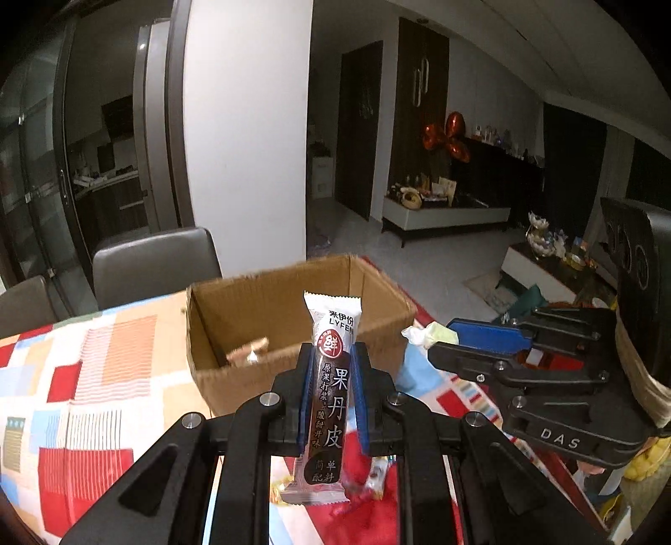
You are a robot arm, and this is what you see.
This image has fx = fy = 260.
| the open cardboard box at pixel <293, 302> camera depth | 36.5 centimeters |
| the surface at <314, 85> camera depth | 285.6 centimeters |
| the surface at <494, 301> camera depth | 173.3 centimeters |
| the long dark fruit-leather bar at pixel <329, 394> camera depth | 10.3 centimeters |
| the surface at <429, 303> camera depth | 170.1 centimeters |
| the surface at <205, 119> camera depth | 88.1 centimeters |
